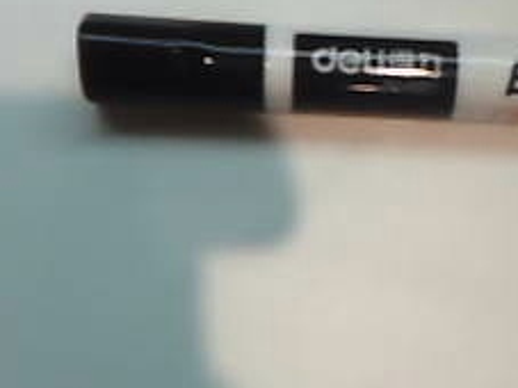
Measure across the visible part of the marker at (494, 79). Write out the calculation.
Physical size ≈ 1.4 cm
Endpoints: (492, 122), (496, 38)
Size in the image = √((496 − 492)² + (122 − 38)²) = 84 px
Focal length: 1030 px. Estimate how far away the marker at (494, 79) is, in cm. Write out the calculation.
Distance from the camera = focal length × physical size / size in the image = 1030 × 1.4 / 84 = 17.2 cm
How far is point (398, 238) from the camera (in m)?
0.187
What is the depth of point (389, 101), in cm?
17.6
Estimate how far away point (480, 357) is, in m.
0.188
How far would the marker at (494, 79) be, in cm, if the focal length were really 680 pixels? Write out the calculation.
Distance from the camera = focal length × physical size / size in the image = 680 × 1.4 / 84 = 11.3 cm
